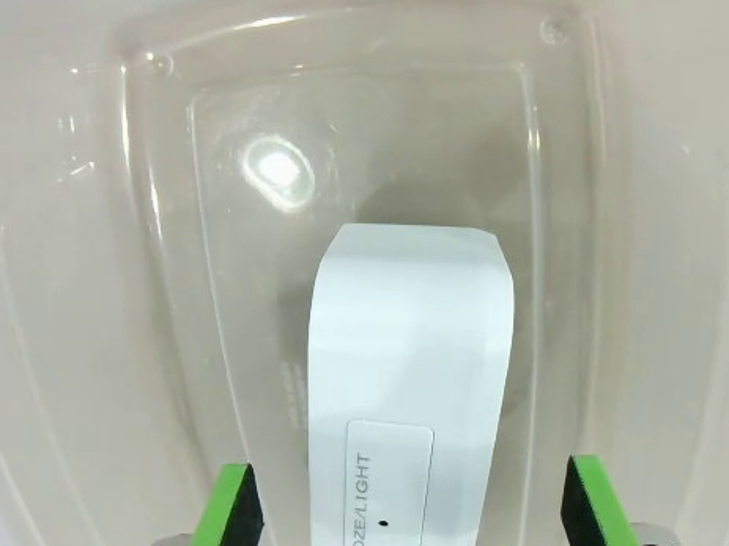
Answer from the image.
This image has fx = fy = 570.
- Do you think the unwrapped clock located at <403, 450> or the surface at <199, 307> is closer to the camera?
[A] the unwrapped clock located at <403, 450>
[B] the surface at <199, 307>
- [A] the unwrapped clock located at <403, 450>
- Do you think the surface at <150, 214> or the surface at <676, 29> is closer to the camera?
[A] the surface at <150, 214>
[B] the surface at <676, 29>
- [B] the surface at <676, 29>
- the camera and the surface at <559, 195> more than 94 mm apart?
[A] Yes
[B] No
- [A] Yes
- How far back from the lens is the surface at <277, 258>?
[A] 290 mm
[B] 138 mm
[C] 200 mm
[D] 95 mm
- [C] 200 mm
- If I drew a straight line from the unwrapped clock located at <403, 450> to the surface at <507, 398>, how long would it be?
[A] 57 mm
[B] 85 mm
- [B] 85 mm
